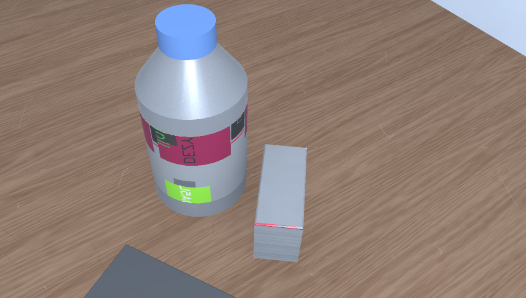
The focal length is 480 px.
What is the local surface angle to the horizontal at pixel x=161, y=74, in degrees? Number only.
54

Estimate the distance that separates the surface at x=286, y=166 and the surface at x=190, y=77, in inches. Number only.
3.4

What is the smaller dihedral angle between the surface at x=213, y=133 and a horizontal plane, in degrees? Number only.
89

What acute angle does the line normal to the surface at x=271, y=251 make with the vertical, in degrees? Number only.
90

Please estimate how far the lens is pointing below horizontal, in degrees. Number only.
48

